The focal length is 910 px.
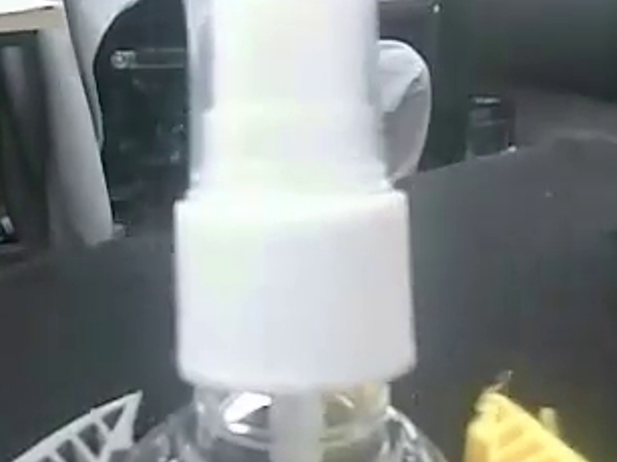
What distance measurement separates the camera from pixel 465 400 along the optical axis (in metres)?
0.298

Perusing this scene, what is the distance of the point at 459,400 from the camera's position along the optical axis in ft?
0.977

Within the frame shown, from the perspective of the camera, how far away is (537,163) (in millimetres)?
536

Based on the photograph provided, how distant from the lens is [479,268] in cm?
40.0

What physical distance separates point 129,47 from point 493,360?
4.547 feet

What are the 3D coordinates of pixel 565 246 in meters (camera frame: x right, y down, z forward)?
(0.116, 0.007, 0.420)

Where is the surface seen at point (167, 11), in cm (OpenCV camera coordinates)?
(-25.0, -39.0, 161.4)

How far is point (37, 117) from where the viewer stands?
1374 millimetres

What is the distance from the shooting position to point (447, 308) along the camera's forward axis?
0.363 meters

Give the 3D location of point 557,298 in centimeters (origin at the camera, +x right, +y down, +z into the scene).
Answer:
(9.9, 2.7, 37.0)

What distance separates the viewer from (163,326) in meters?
0.342

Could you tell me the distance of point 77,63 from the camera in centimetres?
137.1

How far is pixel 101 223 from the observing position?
1.449 m
